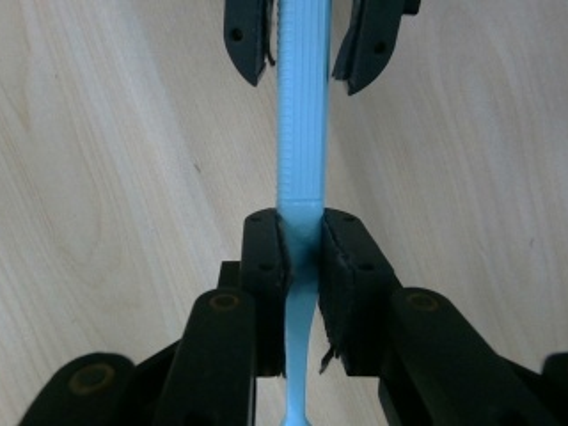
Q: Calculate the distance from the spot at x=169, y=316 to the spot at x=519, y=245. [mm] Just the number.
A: 170
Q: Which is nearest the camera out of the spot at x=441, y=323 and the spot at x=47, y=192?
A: spot at x=441, y=323
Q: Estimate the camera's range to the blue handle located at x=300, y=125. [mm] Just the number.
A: 83
